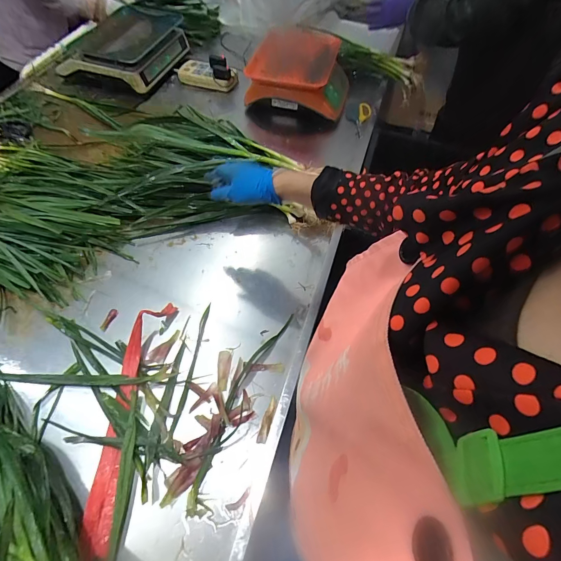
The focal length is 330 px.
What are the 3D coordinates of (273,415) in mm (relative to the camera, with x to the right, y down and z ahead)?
(-12, 227, 555)

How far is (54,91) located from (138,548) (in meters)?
1.220

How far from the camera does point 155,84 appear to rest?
103.4 centimetres

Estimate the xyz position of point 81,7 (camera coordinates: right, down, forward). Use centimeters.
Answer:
(-65.2, -89.3, 108.0)

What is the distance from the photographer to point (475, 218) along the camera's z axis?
191 mm

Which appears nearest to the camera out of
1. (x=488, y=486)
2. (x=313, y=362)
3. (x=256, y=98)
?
(x=488, y=486)

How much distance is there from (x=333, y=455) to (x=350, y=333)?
11.0cm

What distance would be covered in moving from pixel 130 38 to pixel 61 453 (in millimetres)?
1144

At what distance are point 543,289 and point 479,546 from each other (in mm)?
123

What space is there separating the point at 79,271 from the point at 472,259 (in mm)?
726

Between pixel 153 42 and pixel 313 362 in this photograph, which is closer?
pixel 313 362

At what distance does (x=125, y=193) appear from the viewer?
728mm

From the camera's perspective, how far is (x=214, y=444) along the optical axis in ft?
1.705

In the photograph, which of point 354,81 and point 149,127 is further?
point 354,81

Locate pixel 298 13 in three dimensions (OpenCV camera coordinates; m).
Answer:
(0.076, -1.116, 1.378)

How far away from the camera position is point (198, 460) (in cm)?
50.9

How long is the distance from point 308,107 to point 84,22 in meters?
0.825

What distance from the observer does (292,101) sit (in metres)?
0.984

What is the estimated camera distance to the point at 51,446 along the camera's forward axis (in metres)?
0.528

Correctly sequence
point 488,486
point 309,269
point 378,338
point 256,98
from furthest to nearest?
point 256,98, point 309,269, point 378,338, point 488,486

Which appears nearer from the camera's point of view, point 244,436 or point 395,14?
point 244,436

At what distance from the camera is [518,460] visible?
131 millimetres

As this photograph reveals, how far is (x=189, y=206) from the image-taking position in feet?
2.500
